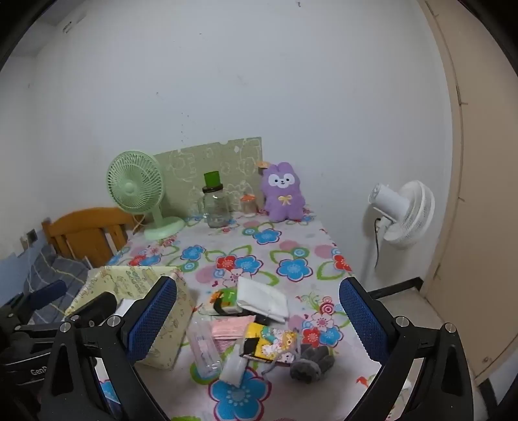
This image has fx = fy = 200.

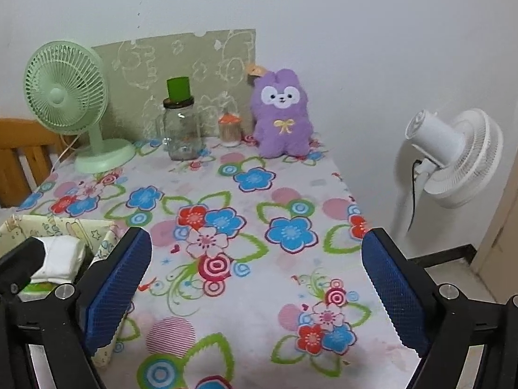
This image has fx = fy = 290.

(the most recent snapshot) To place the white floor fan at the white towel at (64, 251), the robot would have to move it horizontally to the left in the image.
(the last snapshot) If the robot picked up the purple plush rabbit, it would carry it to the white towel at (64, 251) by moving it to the left in the frame.
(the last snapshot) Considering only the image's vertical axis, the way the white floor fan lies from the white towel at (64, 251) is up.
